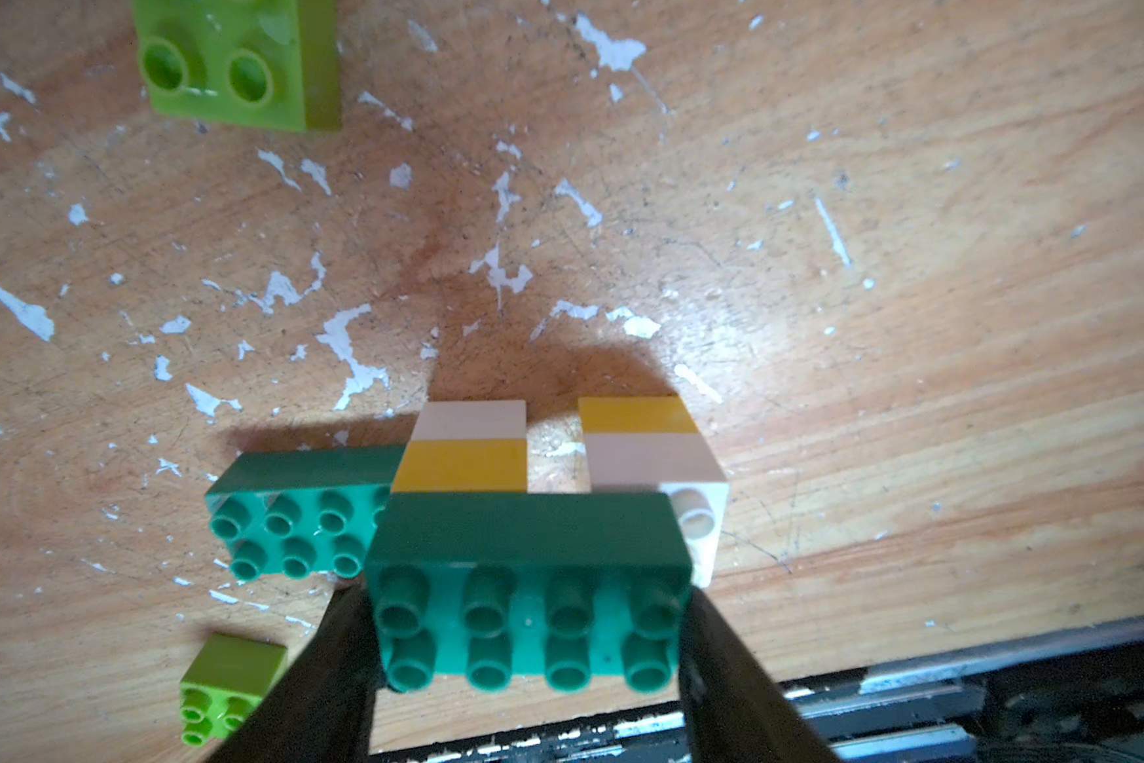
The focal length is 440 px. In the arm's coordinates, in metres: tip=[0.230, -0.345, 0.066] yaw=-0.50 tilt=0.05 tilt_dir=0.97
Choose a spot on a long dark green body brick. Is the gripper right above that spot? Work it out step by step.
Long dark green body brick: at (517, 584)
Going straight down, the gripper lands at: (523, 608)
Gap right in the picture ≈ -0.001 m
Gap up in the picture ≈ 0.014 m
Picture right, in the arm's axes = (cos(yaw), sin(yaw)) = (cos(-0.50), sin(-0.50)) = (0.878, -0.479)
Picture up, in the arm's axes = (-sin(yaw), cos(yaw)) = (0.479, 0.878)
Move = gap right · picture right + gap up · picture up = -0.001 · (0.878, -0.479) + 0.014 · (0.479, 0.878) = (0.006, 0.013) m
Target = tip + move = (0.230, -0.345) + (0.006, 0.013) = (0.236, -0.332) m
Distance to move = √(0.006² + 0.013²) = 0.014 m
Lined up (within 0.02 m)? 0.014 < 0.02, so yes
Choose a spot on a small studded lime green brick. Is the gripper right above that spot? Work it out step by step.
Small studded lime green brick: at (234, 674)
Going straight down, the gripper lands at: (523, 608)
Gap right in the picture ≈ -0.113 m
Gap up in the picture ≈ -0.093 m
Picture right, in the arm's axes = (cos(yaw), sin(yaw)) = (cos(-0.50), sin(-0.50)) = (0.878, -0.479)
Picture up, in the arm's axes = (-sin(yaw), cos(yaw)) = (0.479, 0.878)
Move = gap right · picture right + gap up · picture up = -0.113 · (0.878, -0.479) + (-0.093) · (0.479, 0.878) = (-0.144, -0.028) m
Target = tip + move = (0.230, -0.345) + (-0.144, -0.028) = (0.086, -0.373) m
Distance to move = √((-0.144)² + (-0.028)²) = 0.147 m
Lined up (within 0.02 m)? 0.147 ≥ 0.02, so no
